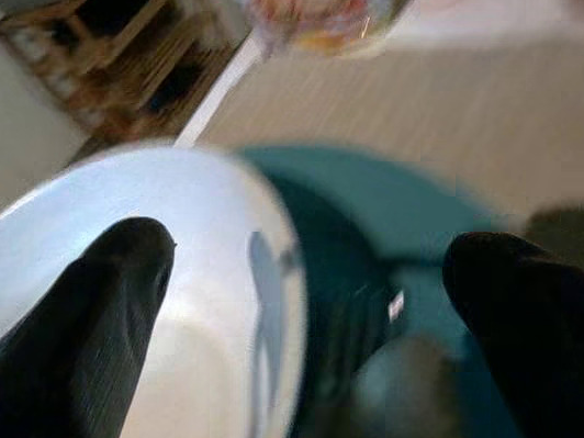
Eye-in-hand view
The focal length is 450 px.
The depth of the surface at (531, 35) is 222 mm.
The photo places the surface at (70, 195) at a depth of 168 mm.
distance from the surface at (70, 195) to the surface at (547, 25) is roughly 234 mm
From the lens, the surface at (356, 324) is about 135 mm away.
